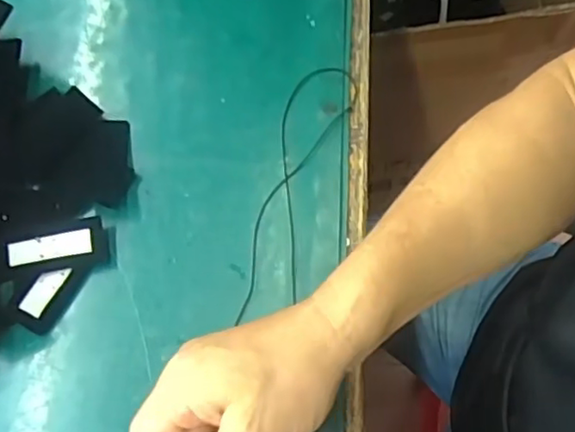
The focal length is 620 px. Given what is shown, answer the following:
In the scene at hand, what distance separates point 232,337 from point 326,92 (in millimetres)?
223

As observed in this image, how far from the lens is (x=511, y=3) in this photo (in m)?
1.192

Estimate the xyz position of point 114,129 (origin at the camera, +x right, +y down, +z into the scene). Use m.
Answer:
(-0.128, -0.063, 0.480)

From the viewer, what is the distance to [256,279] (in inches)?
16.64

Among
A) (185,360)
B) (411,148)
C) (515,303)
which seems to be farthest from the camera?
(411,148)

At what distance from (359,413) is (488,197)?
6.09 inches

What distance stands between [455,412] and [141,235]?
12.74 inches

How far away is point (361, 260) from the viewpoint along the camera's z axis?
0.329 meters

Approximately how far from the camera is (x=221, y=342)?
1.034ft

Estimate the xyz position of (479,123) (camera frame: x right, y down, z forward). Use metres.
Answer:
(0.115, -0.054, 0.364)

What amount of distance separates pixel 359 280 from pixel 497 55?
0.558 metres

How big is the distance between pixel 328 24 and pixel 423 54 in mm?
326

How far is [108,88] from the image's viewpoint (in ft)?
1.621

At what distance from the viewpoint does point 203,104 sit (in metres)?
0.480

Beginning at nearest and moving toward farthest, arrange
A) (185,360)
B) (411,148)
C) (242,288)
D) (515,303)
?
(185,360) < (242,288) < (515,303) < (411,148)

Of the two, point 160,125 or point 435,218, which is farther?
point 160,125

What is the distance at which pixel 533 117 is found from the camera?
1.147ft

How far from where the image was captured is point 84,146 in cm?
47.5

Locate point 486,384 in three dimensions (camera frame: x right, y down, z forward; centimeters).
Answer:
(15.9, 13.4, 47.0)

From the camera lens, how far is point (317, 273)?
416mm

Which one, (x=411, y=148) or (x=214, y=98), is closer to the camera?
(x=214, y=98)

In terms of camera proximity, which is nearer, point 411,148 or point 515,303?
point 515,303

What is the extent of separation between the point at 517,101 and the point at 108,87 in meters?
0.305
